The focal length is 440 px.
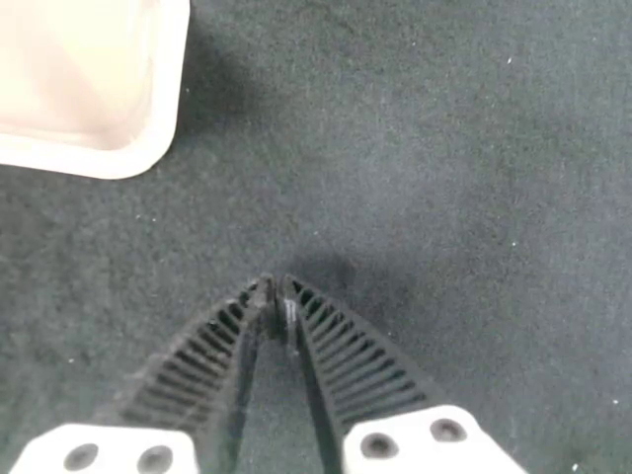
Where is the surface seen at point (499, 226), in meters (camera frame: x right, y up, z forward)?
(0.063, 0.004, 0.163)

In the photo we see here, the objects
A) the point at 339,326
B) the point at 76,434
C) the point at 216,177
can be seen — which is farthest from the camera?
the point at 216,177

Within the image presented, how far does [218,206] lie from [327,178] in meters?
0.037

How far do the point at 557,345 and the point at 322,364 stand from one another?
0.110 metres

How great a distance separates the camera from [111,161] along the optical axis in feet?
0.427

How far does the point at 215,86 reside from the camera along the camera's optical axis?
0.145 m

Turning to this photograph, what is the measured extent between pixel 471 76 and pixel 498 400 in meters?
0.117

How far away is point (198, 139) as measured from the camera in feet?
0.466

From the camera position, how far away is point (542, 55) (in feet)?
0.568

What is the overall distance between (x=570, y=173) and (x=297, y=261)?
11.1 centimetres

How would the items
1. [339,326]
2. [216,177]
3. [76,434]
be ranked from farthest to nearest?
[216,177] → [339,326] → [76,434]

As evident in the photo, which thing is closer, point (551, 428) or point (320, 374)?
point (320, 374)

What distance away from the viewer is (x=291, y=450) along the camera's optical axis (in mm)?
140

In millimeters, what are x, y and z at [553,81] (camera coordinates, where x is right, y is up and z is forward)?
(88, 60, 173)

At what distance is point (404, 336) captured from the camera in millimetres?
152

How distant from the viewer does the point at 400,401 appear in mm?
87

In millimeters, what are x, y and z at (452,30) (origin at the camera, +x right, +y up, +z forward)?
(47, 77, 166)

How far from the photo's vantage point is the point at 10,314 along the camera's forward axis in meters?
0.126

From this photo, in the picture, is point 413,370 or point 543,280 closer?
point 413,370

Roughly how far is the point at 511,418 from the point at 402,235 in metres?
0.075

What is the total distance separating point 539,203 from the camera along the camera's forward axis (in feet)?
0.550

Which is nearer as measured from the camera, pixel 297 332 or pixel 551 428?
pixel 297 332

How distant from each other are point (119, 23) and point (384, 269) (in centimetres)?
11.4
